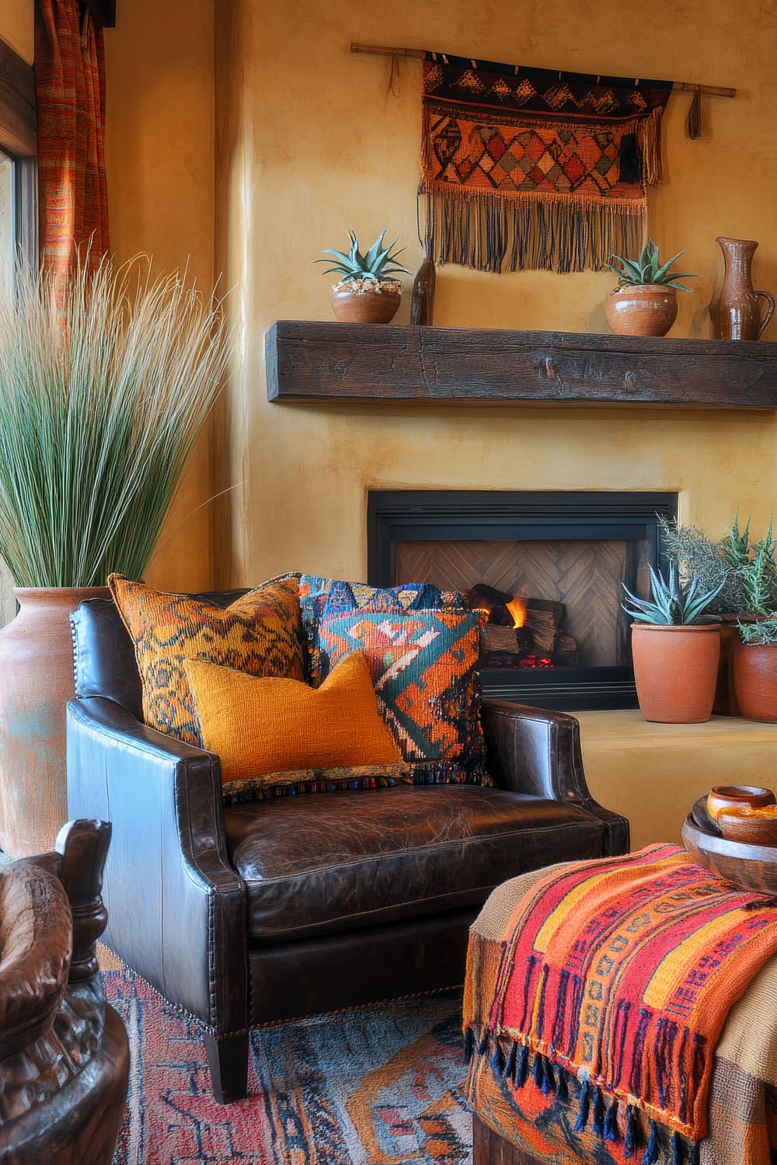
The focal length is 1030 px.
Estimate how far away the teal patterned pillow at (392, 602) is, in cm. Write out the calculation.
Edges: (306, 672), (462, 598)
Actual size ≈ 37.8 cm
Apparent size = √((462 − 306)² + (672 − 598)²) = 173 px
Depth = focal length × actual size / apparent size = 1030 × 37.8 / 173 = 225.1 cm
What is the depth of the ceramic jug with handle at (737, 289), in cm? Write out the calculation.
Edges: (748, 240), (739, 340)
Actual size ≈ 33.3 cm
Apparent size = √((748 − 739)² + (340 − 240)²) = 100 px
Depth = focal length × actual size / apparent size = 1030 × 33.3 / 100 = 343.0 cm
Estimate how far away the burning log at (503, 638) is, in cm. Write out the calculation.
Edges: (481, 639), (532, 639)
Actual size ≈ 17.7 cm
Apparent size = 532 − 481 = 51 px
Depth = focal length × actual size / apparent size = 1030 × 17.7 / 51 = 357.5 cm
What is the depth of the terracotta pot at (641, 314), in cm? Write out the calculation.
Edges: (605, 310), (678, 310)
Actual size ≈ 23.1 cm
Apparent size = 678 − 605 = 73 px
Depth = focal length × actual size / apparent size = 1030 × 23.1 / 73 = 325.9 cm
